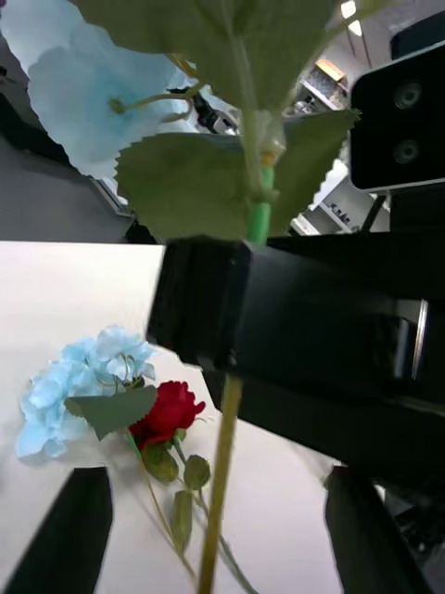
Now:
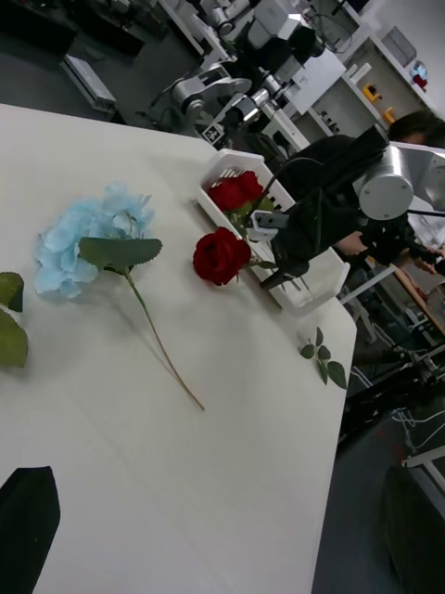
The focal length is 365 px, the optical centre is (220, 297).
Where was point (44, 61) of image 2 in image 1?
[75, 177]
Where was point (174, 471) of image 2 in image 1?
out of view
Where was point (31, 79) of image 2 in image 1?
[63, 193]
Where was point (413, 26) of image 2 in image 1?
hidden
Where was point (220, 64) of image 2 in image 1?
hidden
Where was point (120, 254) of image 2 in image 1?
[108, 416]
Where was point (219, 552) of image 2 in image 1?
out of view
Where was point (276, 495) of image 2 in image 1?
out of view
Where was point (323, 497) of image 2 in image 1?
out of view
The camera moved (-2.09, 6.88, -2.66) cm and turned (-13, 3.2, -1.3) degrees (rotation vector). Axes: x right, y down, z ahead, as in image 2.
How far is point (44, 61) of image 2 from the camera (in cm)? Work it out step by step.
In image 1: (75, 177)
Lens distortion: small
Without the rotation = (75, 177) rotated by (13, -3.2, 1.3) degrees = (37, 67)
Parallax in x = 37 − 44 = -7 px, too small to triangulate
Estimated depth ≈ 226.5 cm
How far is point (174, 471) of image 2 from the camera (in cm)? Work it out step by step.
In image 1: out of view, so can't triangulate
Estimated depth ≈ 36.6 cm
